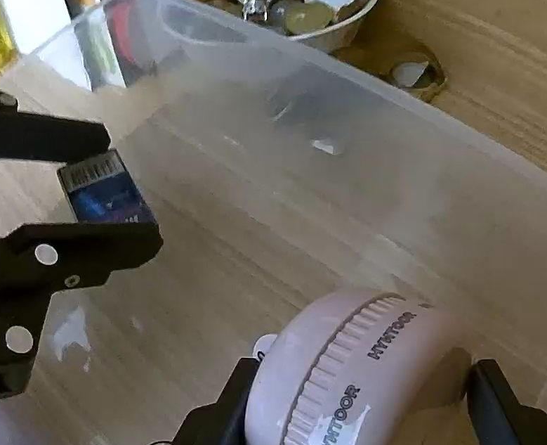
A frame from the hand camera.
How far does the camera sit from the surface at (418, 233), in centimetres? 15.6 centimetres.
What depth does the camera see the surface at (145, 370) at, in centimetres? Approximately 15.9 centimetres.
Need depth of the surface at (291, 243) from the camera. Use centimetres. Close to 17.9 centimetres.
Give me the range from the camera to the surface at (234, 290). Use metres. That's 0.171 metres.
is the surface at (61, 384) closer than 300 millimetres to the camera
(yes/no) Yes
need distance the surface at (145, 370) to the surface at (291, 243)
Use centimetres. 7.9 centimetres or so.
